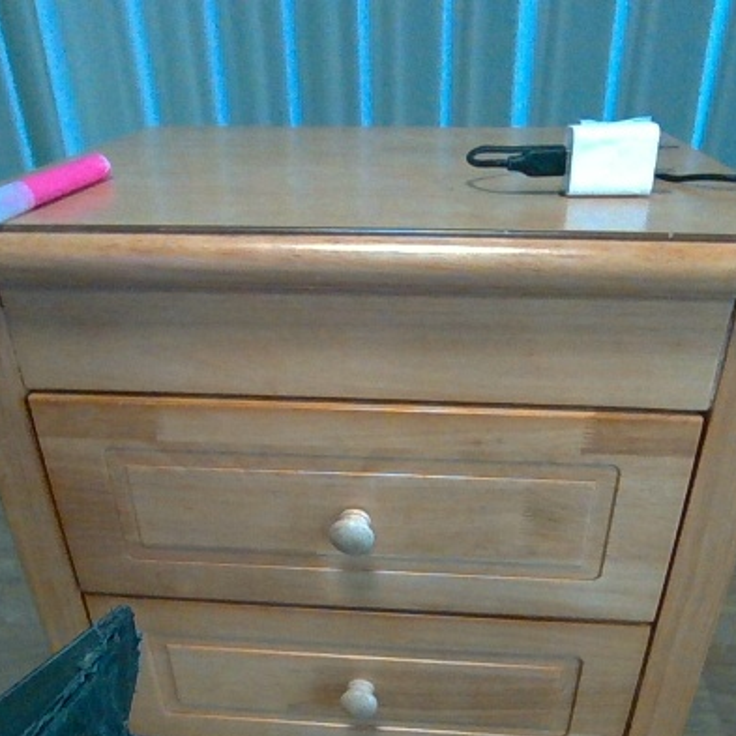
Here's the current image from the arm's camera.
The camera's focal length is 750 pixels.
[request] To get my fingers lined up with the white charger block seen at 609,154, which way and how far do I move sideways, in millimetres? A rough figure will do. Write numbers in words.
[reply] right by one hundred twenty-one millimetres
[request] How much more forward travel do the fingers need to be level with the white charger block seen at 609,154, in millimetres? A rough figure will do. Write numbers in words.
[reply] three hundred fifty-nine millimetres
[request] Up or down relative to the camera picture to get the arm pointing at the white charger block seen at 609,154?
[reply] up
